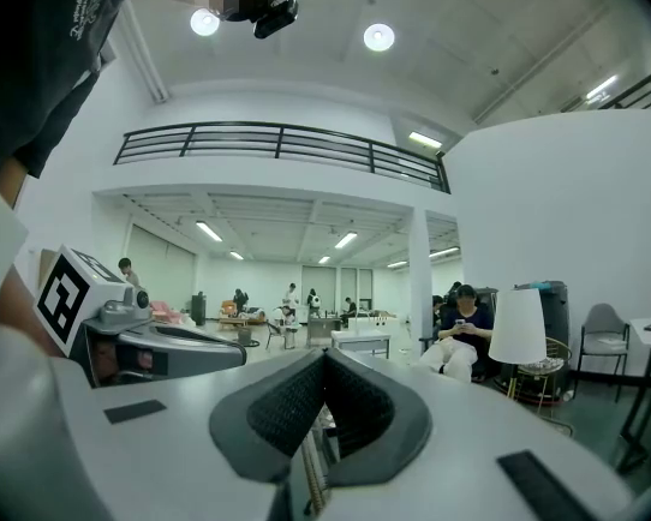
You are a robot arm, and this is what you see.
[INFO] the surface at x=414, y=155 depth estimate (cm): 301
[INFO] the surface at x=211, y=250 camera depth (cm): 547
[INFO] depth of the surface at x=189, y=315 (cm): 524
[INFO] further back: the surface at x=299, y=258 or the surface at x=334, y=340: surface at x=299, y=258
